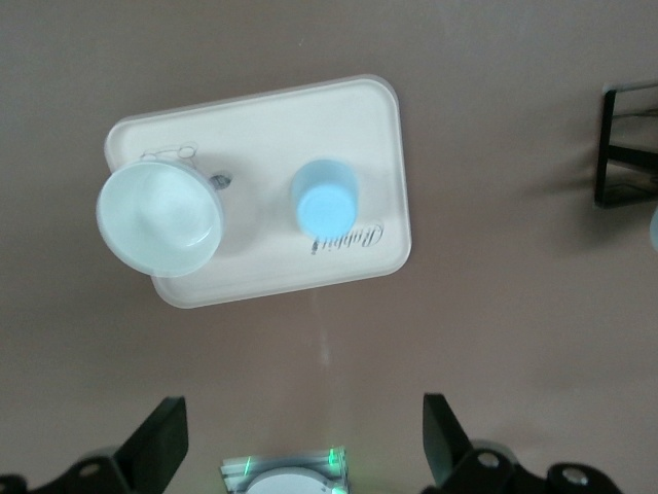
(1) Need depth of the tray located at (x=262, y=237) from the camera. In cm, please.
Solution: About 46.2 cm.
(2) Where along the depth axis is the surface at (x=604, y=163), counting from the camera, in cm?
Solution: 44.2 cm.
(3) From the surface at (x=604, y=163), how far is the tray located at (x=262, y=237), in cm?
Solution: I get 39.4 cm.
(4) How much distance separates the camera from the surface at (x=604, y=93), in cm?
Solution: About 42.0 cm.
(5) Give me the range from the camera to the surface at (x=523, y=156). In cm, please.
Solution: That's 44.2 cm.
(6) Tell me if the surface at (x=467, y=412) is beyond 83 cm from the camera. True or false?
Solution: False.
